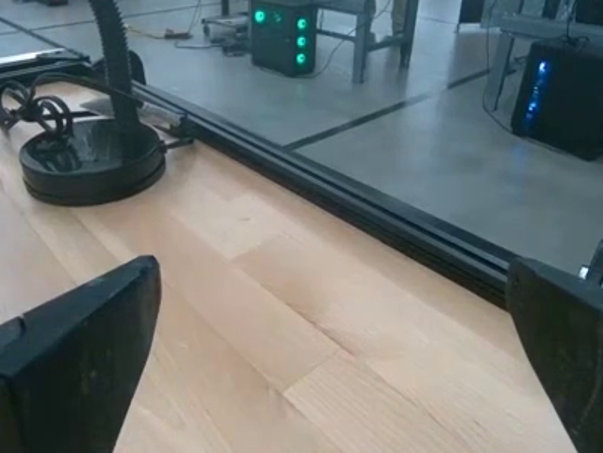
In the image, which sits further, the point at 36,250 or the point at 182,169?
the point at 182,169

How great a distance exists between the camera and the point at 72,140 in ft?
1.528

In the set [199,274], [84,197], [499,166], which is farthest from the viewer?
[499,166]

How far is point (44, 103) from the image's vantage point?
0.464 metres

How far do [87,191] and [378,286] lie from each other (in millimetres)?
257

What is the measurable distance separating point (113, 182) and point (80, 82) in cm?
24.9

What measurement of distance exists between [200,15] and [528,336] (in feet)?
15.948

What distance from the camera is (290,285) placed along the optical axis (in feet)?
1.106

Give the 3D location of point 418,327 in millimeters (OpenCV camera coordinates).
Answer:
(72, 62, 307)

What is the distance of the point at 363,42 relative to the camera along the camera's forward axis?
3.256m

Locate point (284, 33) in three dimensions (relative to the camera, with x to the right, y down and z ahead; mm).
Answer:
(-116, -1327, 3318)

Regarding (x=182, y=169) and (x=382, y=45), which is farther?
(x=382, y=45)

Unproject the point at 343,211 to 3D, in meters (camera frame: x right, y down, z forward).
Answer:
(0.035, -0.013, 0.410)

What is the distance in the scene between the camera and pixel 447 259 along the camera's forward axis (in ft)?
1.162

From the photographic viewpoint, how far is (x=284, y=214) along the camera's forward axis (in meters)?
0.412

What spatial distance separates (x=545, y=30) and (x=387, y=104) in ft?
2.995

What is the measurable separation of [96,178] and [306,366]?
25.3 cm

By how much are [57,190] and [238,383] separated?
0.254 m

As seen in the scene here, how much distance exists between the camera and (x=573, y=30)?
7.431ft

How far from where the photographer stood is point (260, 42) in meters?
3.489

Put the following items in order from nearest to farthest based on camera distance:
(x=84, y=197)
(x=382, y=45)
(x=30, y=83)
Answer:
(x=84, y=197) → (x=30, y=83) → (x=382, y=45)

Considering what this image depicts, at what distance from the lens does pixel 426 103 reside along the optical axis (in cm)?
298.7

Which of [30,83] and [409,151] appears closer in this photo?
[30,83]
